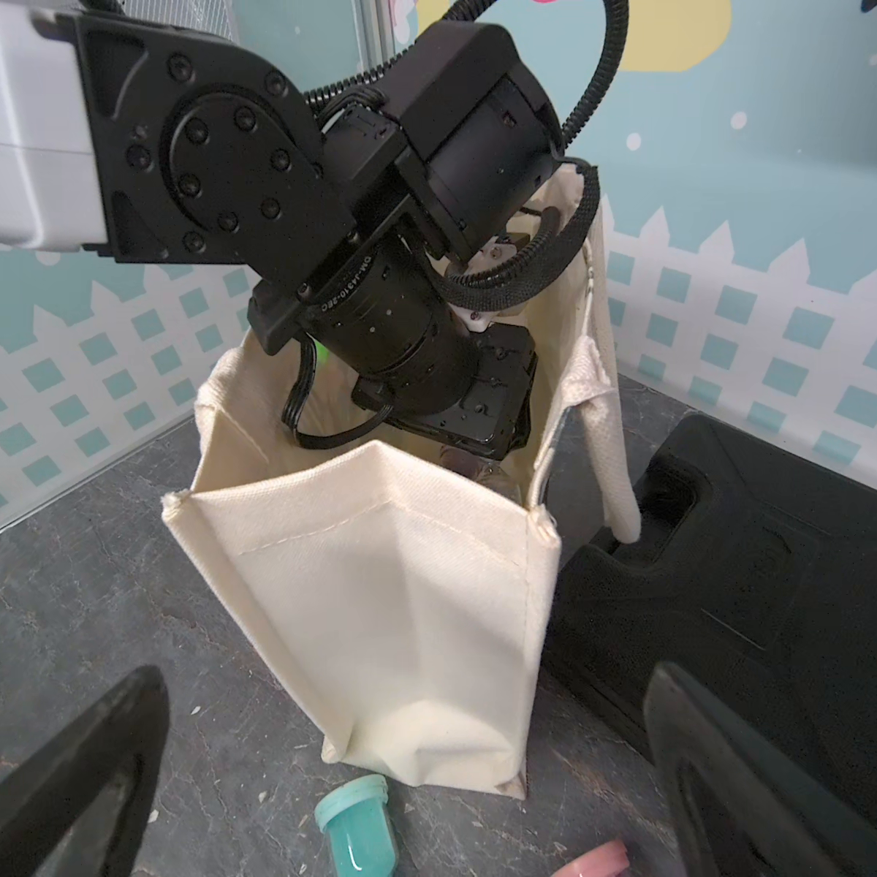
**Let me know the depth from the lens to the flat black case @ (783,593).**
30.2 centimetres

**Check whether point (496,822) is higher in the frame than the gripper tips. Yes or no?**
no

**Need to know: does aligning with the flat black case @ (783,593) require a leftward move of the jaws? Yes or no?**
no

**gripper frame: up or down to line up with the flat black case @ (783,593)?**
down

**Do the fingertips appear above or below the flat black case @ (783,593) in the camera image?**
below

